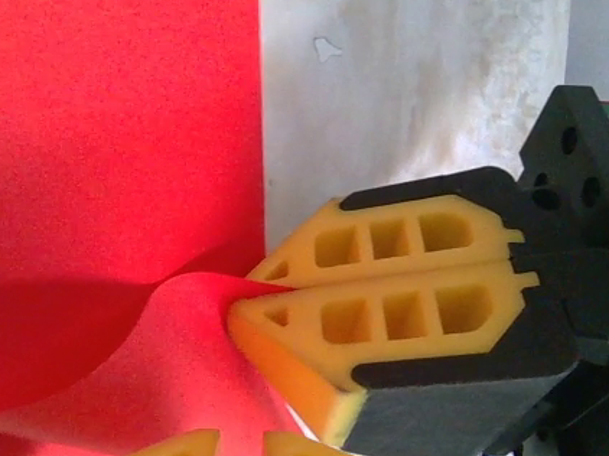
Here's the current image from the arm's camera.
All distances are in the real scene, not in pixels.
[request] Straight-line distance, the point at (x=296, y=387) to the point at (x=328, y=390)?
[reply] Approx. 1.2 cm.
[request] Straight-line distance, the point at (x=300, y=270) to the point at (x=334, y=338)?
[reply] Approx. 1.7 cm.
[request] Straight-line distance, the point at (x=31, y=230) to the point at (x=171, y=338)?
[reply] Approx. 4.0 cm.
